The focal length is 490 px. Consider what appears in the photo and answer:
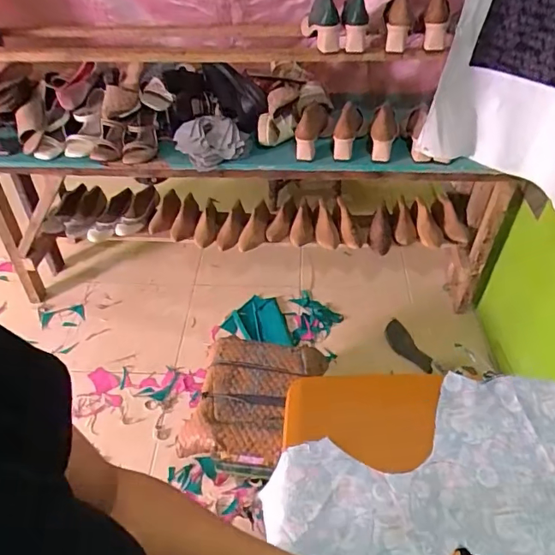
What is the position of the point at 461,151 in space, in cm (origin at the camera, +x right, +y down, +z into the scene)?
(47.8, -32.9, 127.4)

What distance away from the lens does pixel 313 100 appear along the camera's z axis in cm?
131.0

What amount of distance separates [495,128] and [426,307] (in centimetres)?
76.1

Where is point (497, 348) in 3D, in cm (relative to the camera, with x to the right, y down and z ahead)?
(76.1, 24.5, 169.5)

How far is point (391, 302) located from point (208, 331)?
28.82 inches

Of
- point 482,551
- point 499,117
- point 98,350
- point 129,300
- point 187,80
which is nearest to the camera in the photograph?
point 482,551

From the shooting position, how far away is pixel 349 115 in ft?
4.281

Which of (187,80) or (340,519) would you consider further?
(187,80)

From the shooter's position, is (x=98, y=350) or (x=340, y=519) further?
(x=98, y=350)

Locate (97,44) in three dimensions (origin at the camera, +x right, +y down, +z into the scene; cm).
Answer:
(-54.6, -70.7, 148.3)

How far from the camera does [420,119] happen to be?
4.131ft

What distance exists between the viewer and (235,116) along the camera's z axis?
1417 millimetres

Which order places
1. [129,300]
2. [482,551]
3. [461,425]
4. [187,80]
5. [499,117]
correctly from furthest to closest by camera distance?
[129,300]
[187,80]
[499,117]
[461,425]
[482,551]

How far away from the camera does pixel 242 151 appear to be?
1341 millimetres

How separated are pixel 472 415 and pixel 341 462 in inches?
7.76

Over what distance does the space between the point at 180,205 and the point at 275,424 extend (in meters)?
1.014

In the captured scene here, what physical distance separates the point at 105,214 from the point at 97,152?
1.335 feet

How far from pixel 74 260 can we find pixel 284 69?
1.236 metres

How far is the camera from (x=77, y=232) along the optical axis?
1751 millimetres

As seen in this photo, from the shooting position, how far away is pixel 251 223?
1737 mm

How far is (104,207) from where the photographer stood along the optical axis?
72.75 inches

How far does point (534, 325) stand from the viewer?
5.198 feet
